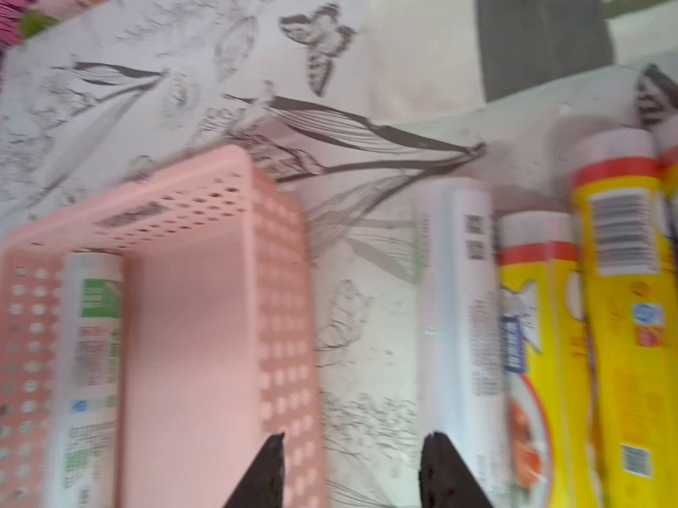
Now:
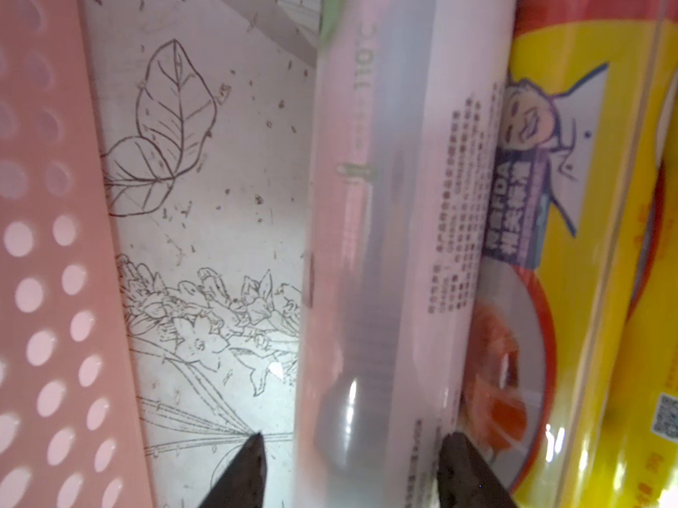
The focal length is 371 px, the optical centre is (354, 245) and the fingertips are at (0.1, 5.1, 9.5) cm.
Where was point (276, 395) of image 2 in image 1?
[406, 476]
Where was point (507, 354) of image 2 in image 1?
[525, 422]
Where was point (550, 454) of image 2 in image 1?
[559, 482]
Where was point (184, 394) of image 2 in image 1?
[351, 477]
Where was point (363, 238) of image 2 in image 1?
[439, 361]
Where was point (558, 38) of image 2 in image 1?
[514, 269]
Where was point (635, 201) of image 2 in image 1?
[566, 336]
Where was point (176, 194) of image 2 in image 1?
[348, 353]
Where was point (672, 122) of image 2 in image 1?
[584, 299]
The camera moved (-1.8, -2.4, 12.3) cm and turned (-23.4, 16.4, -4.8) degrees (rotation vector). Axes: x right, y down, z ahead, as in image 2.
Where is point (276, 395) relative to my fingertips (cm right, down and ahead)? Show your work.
Match in image 1: (406, 476)
Lens distortion: small, but non-square pixels can throw off triangulation
Depth ≈ 14.4 cm
Right of the camera ≈ -3.1 cm
Down from the camera ≈ 5.4 cm
From the fingertips = (right, down, depth) - fingertips = (-3.1, 5.4, 14.4) - (0.1, 5.1, 9.5) = (-3.2, 0.3, 4.9) cm
If I closed now, would that point be between the fingertips? no
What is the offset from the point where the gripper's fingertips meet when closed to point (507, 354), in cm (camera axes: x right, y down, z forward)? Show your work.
Match in image 1: (525, 422)
Lens distortion: small
Corrected for the turn = (525, 422) rotated by (23.4, -16.4, 4.8) degrees = (391, 259)
Shift in x = 391 - 507 = -116 px
Pixels from centre = 391 - 354 = 37 px
Depth = (focal length · move right - pixels from centre · move ahead) / shift = (371 · (-1.8) - 37 · 12.3) / (-116) = (-667.8 - 455.1) / (-116) = -1122.9 / (-116) = 9.7 cm
Right of the camera ≈ 4.0 cm
Down from the camera ≈ 2.6 cm
From the fingertips = (right, down, depth) - fingertips = (4.0, 2.6, 9.7) - (0.1, 5.1, 9.5) = (3.9, -2.5, 0.2) cm
If I closed now, would that point be between the fingertips? no
